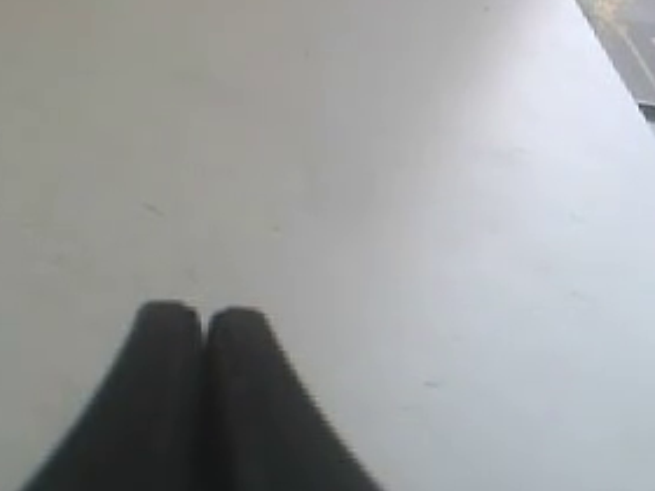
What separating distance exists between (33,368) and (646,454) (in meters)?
0.143

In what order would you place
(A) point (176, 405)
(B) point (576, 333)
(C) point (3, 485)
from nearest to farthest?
(A) point (176, 405), (C) point (3, 485), (B) point (576, 333)

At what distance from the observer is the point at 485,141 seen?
0.373m

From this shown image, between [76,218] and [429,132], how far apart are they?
0.124 m

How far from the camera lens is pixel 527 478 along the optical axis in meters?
0.274

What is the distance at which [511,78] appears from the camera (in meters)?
0.408

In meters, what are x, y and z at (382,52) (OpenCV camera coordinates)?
(0.019, -0.066, 0.397)

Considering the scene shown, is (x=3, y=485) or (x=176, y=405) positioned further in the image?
(x=3, y=485)

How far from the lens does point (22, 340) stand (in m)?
0.263

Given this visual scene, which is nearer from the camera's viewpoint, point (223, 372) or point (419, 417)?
point (223, 372)

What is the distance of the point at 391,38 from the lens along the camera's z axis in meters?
0.407

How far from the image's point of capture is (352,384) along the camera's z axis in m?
0.280

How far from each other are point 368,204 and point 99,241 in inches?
3.20

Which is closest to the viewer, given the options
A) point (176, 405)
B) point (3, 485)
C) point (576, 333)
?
point (176, 405)

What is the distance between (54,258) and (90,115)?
0.061 m

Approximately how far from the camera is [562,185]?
0.365 meters

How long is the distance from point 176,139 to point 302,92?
5.3 cm

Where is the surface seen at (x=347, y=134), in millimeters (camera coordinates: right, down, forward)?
(6, -34, 356)

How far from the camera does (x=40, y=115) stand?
324mm

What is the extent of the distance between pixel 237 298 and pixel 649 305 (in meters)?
0.116

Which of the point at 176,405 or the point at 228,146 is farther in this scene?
the point at 228,146

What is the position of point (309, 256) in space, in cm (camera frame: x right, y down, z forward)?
(-0.5, 0.3, 31.0)

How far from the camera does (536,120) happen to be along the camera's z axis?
15.40 inches
